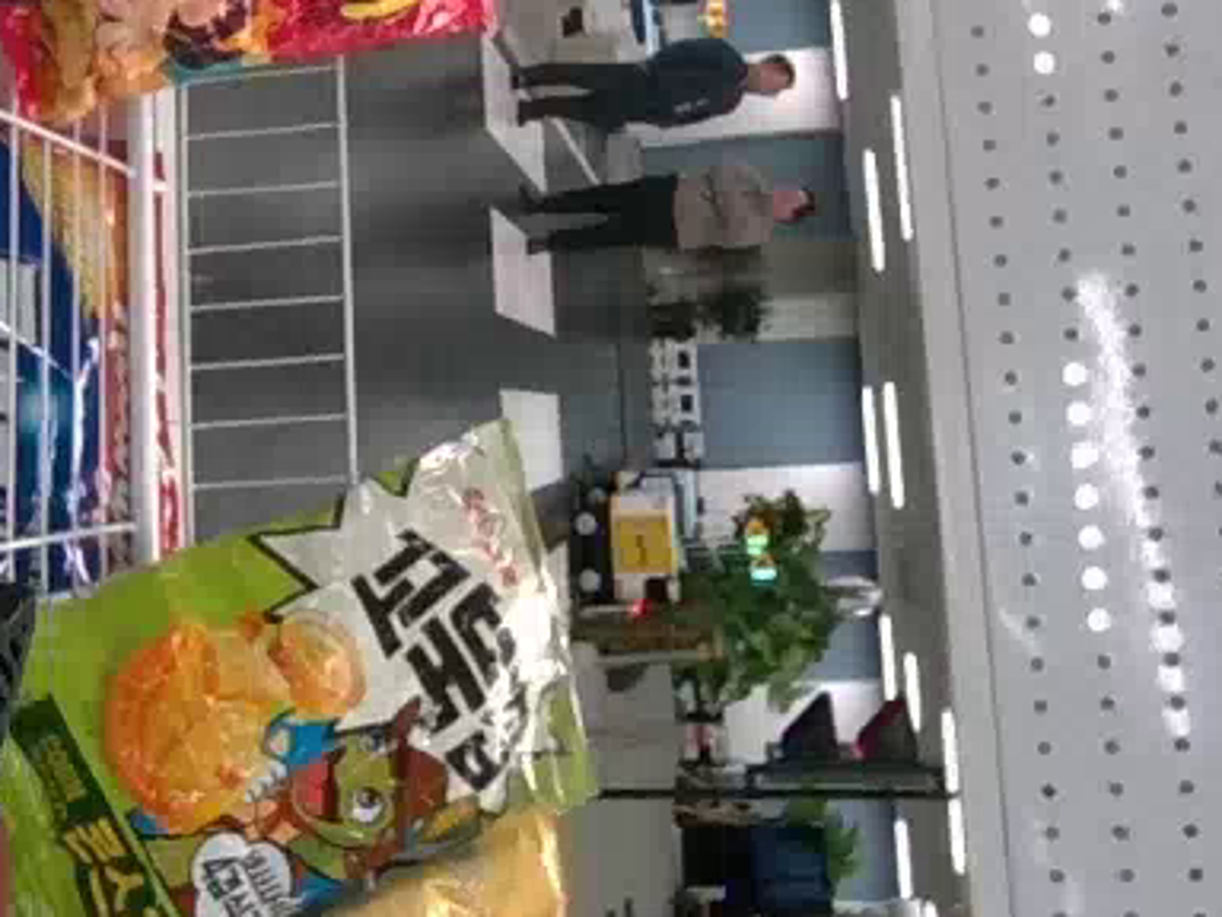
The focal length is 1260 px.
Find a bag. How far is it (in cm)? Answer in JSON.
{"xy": [291, 708], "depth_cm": 46.2}
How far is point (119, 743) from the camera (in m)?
0.434
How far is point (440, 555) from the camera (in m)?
0.514
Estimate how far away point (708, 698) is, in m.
6.807
